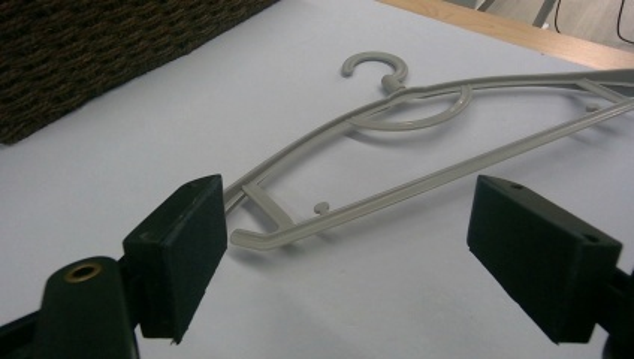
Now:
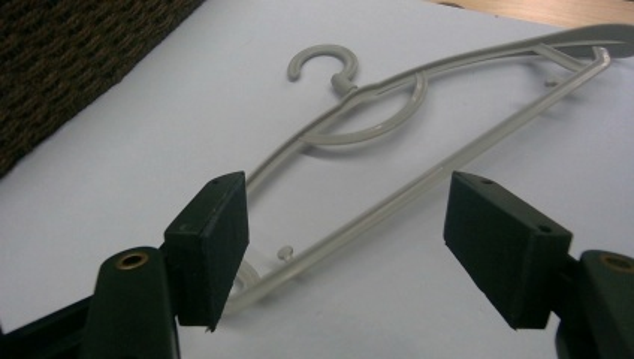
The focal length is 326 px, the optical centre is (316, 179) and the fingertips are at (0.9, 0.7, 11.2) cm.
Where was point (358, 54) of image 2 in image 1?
[409, 63]
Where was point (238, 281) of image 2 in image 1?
[273, 225]
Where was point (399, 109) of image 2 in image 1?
[442, 111]
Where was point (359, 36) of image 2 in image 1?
[412, 50]
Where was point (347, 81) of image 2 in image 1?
[397, 82]
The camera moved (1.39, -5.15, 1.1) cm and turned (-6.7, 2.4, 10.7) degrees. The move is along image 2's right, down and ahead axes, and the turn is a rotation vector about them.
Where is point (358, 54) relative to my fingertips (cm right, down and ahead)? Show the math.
Same point in image 1: (409, 63)
Lens distortion: small
With the camera's turn undone = (409, 63) rotated by (6.7, -2.4, -10.7) degrees = (371, 5)
Disparity in y = 5 − 54 = -49 px
Pixels from centre = 5 − 179 = -174 px
Depth = (focal length × move down − pixels from centre × move ahead) ÷ disparity = (326 × (-5.15) − (-174) × 1.1) ÷ (-49) = (-1678.9 − (-191.4)) ÷ (-49) = -1487.5 ÷ (-49) = 30.4 cm
Right of the camera = (x − centre x) × depth ÷ focal length = (358 − 316) × 30.4 ÷ 326 = 3.9 cm
Down from the camera = (y − centre y) × depth ÷ focal length = (54 − 179) × 30.4 ÷ 326 = -11.7 cm
Offset = (right, down, depth) − fingertips = (3.9, -11.7, 30.4) − (0.9, 0.7, 11.2) = (3.0, -12.4, 19.2) cm
Between the fingers? no
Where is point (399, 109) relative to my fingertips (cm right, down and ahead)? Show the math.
Same point in image 1: (442, 111)
Lens distortion: small
With the camera's turn undone = (442, 111) rotated by (6.7, -2.4, -10.7) degrees = (412, 50)
Disparity in y = 50 − 109 = -59 px
Pixels from centre = 50 − 179 = -129 px
Depth = (focal length × move down − pixels from centre × move ahead) ÷ disparity = (326 × (-5.15) − (-129) × 1.1) ÷ (-59) = (-1678.9 − (-141.9)) ÷ (-59) = -1537 ÷ (-59) = 26.1 cm
Right of the camera = (x − centre x) × depth ÷ focal length = (399 − 316) × 26.1 ÷ 326 = 6.6 cm
Down from the camera = (y − centre y) × depth ÷ focal length = (109 − 179) × 26.1 ÷ 326 = -5.6 cm
Offset = (right, down, depth) − fingertips = (6.6, -5.6, 26.1) − (0.9, 0.7, 11.2) = (5.7, -6.3, 14.9) cm
Between the fingers? no
